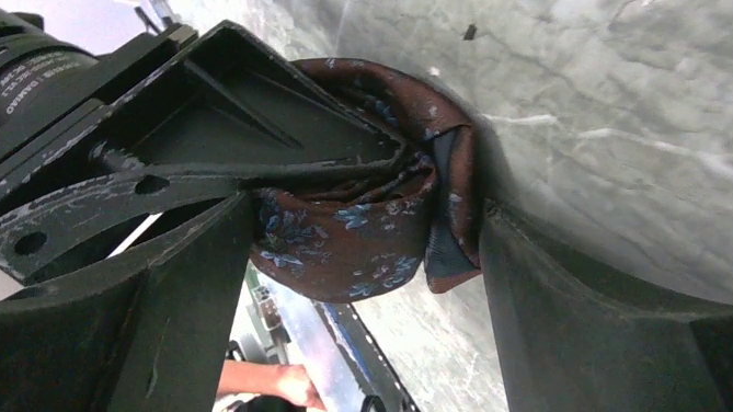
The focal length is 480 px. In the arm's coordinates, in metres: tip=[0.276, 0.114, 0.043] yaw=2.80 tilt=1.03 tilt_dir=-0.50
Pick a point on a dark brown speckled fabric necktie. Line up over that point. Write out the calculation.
Dark brown speckled fabric necktie: pixel (347, 237)
Where the gripper would land: (449, 166)
Error right in the image ≈ 0.009 m (as if seen from straight overhead; perspective puts the point's pixel left of the landing spot)
Error up in the image ≈ 0.000 m
Image right, in the arm's axes = (cos(yaw), sin(yaw)) = (cos(2.80), sin(2.80)) = (-0.942, 0.335)
Image up, in the arm's axes = (-sin(yaw), cos(yaw)) = (-0.335, -0.942)
Move = error right × image right + error up × image up = 0.009 × (-0.942, 0.335) + 0.000 × (-0.335, -0.942) = (-0.008, 0.003) m
Goal = tip + move = (0.276, 0.114) + (-0.008, 0.003) = (0.268, 0.117) m
Distance to move = √((-0.008)² + 0.003²) = 0.009 m
Lined up to begin with (within 0.02 m)? 0.009 < 0.02, so yes
